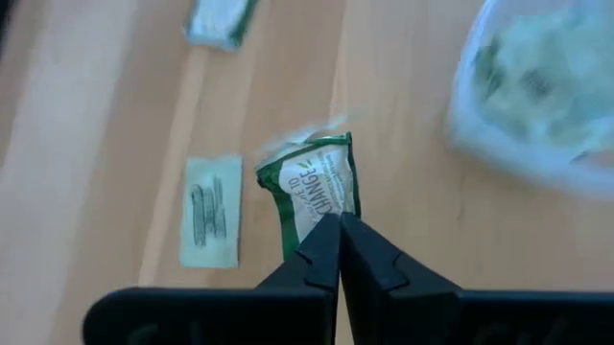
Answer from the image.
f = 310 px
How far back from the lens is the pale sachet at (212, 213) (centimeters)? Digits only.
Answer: 17.3
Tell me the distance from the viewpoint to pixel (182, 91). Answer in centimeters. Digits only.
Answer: 19.0
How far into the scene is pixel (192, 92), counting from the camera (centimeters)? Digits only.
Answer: 18.9
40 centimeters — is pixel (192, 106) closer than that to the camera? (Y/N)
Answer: Y
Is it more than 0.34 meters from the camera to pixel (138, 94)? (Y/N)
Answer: N
